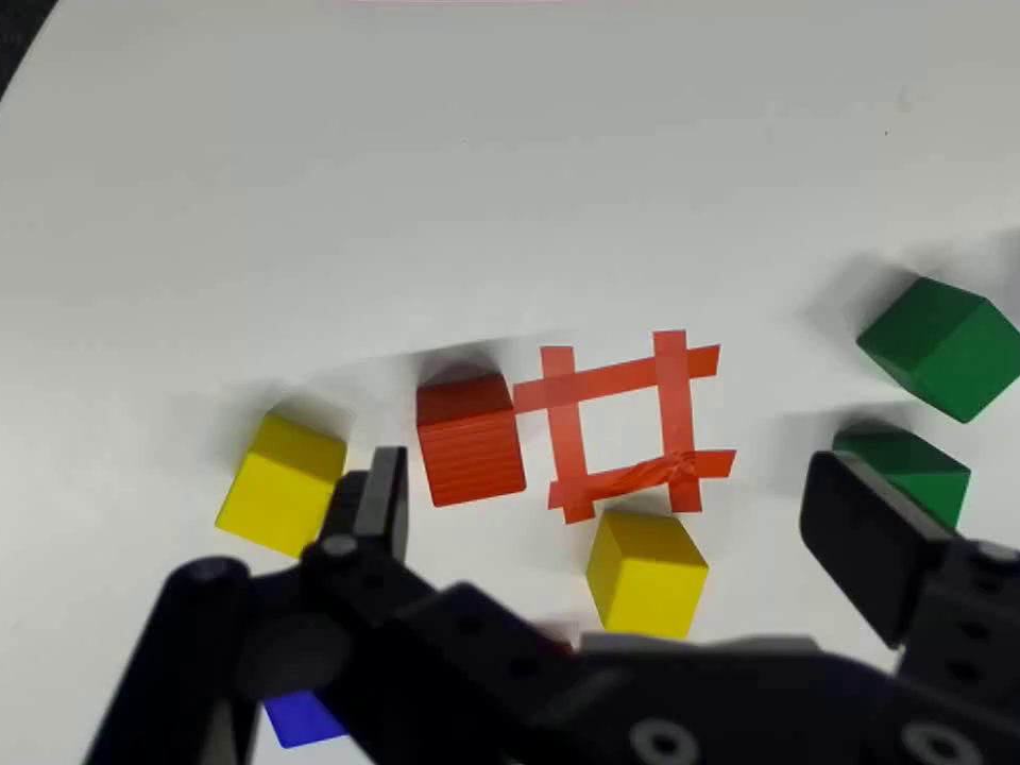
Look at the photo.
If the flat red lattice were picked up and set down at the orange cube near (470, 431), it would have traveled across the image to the left.
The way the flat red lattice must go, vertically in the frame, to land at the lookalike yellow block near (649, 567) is down.
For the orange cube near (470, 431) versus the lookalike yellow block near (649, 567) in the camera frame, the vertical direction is up.
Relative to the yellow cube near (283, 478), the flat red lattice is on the right in the image.
